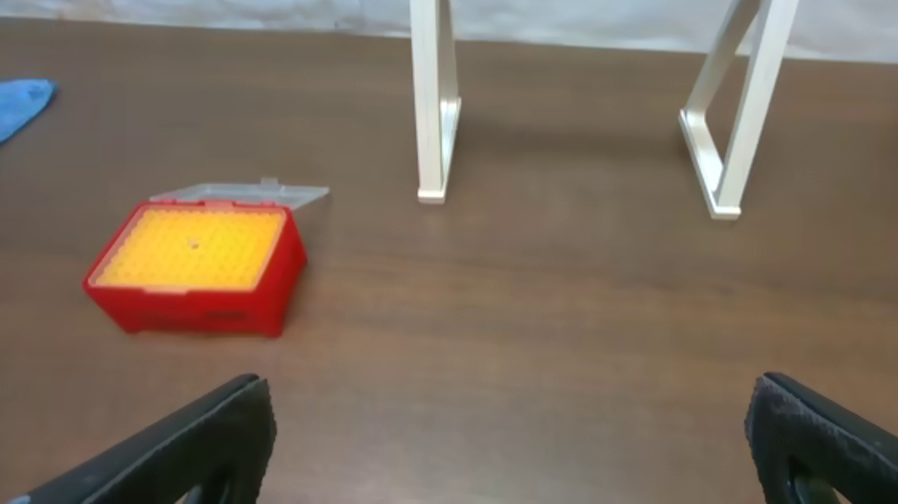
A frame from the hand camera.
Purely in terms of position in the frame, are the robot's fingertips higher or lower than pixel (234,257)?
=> Lower
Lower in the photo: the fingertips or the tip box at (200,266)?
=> The fingertips
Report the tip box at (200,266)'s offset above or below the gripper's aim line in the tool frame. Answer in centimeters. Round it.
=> Down: 13 centimeters
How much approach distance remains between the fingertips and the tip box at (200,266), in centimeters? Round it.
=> 24 centimeters
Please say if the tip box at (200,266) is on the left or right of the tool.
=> Left
